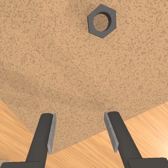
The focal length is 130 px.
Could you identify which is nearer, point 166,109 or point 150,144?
point 166,109

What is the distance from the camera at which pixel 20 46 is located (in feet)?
0.341

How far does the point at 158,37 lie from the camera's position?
0.346 ft

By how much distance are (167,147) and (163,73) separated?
0.129m

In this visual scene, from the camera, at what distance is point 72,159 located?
0.191 m

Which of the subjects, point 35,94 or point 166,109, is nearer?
point 35,94

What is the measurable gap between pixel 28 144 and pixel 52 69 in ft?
0.432

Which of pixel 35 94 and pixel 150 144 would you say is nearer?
pixel 35 94

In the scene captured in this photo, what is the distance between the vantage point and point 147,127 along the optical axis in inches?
6.78

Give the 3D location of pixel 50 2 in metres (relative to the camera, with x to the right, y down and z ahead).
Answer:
(-0.025, -0.061, 0.094)

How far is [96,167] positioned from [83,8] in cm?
21.2

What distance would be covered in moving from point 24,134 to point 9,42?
0.129 metres

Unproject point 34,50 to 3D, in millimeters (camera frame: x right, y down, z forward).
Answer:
(-42, -29, 105)

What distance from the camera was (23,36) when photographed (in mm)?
101

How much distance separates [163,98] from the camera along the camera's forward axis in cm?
12.6

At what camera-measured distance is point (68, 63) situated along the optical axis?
0.363ft

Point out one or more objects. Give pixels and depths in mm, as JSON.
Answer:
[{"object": "nut", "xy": [110, 18], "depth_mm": 91}, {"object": "box", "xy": [76, 62], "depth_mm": 110}]

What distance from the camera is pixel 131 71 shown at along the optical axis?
0.377 feet
